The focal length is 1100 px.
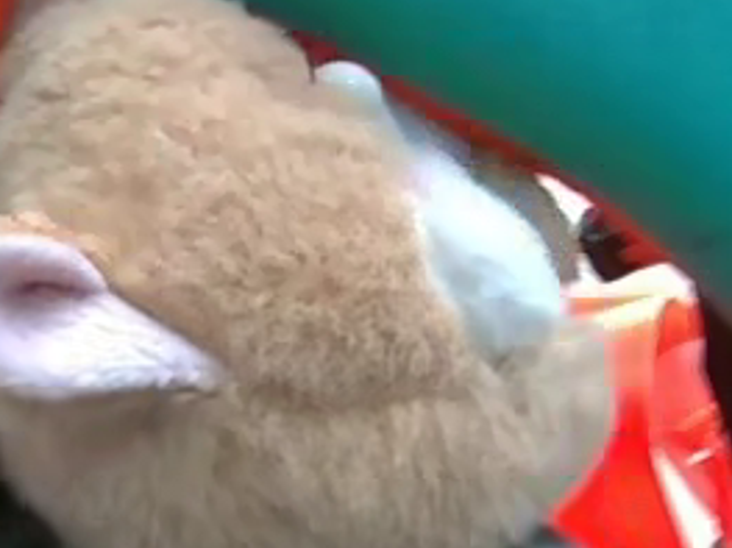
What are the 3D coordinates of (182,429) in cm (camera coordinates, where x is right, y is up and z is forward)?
(-1.2, -1.0, 7.0)

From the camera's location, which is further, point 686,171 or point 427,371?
point 686,171

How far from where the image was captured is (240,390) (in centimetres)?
7.1

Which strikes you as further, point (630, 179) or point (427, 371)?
point (630, 179)

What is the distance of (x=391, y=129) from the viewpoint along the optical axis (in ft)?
0.29

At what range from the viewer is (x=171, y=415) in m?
0.07

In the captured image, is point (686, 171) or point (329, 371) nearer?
point (329, 371)

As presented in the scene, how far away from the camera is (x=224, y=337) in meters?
0.07

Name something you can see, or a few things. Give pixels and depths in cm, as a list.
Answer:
- plush toy (240, 485): 7.0 cm

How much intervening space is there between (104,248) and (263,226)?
1.1cm

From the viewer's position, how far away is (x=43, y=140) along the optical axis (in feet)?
0.26

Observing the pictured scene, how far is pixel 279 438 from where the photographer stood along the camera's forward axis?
0.233 ft

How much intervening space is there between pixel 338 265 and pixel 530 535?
0.02 m

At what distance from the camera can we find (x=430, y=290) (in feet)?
0.26

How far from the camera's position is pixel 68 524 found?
0.07 meters

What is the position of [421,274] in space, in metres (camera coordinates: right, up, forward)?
(0.004, 0.000, 0.079)

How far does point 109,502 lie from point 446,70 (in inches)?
1.95
